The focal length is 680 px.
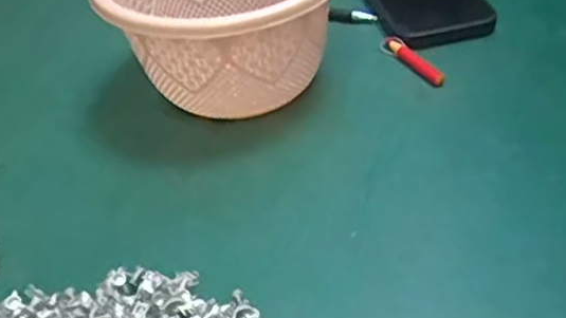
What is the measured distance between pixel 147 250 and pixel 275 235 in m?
0.067

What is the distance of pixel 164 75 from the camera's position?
1.353 feet

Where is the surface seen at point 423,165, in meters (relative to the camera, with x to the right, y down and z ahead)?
(0.082, 0.004, 0.387)

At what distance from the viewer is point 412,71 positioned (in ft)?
1.485

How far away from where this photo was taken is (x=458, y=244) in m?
0.341

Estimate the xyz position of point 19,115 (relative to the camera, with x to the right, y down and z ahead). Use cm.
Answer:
(-16.7, -2.8, 46.9)

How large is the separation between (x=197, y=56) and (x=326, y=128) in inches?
3.49

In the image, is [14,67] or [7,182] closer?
[7,182]

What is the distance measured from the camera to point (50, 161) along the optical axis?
0.425m

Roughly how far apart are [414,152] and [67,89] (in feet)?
0.791

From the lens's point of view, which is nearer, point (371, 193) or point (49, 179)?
point (371, 193)

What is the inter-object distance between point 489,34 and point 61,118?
0.296 meters

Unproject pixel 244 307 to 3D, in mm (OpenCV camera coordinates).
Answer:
(-16, 68, 319)

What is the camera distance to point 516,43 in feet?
1.565

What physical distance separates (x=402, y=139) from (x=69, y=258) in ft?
0.636

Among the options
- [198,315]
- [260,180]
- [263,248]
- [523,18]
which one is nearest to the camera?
[198,315]

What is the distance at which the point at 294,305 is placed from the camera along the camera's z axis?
0.330 metres

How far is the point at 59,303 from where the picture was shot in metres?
0.330

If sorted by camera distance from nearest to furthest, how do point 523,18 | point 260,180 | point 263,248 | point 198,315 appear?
1. point 198,315
2. point 263,248
3. point 260,180
4. point 523,18

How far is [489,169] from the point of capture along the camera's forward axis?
0.380 meters

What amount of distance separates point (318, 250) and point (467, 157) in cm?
10.9

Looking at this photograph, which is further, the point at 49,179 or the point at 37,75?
the point at 37,75

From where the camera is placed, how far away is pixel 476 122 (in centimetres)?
41.3
